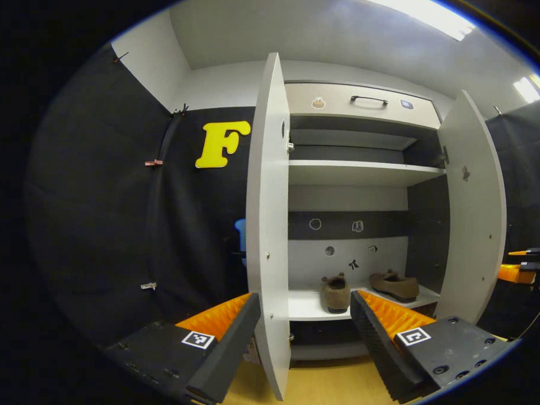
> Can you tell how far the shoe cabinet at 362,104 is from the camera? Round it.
Depth: 0.46m.
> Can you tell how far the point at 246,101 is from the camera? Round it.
Depth: 1.09m.
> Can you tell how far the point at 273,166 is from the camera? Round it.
Depth: 0.27m.
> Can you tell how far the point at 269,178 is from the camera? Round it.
Depth: 0.24m.
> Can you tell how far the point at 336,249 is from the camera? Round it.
Depth: 0.66m.
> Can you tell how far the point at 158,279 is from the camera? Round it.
Depth: 0.88m.
